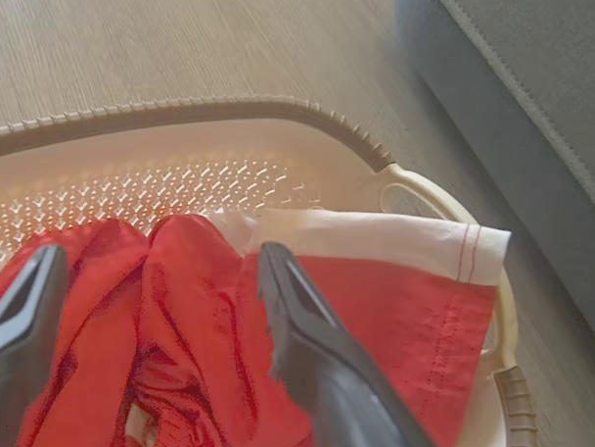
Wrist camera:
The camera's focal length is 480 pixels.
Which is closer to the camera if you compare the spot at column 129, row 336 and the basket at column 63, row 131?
the basket at column 63, row 131

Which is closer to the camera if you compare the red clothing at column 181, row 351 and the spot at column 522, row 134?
the red clothing at column 181, row 351

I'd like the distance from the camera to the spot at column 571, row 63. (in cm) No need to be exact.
41 centimetres

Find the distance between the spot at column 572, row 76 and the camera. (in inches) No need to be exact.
16 inches

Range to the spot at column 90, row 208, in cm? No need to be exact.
26 centimetres

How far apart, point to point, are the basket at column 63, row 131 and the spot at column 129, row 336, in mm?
111 millimetres

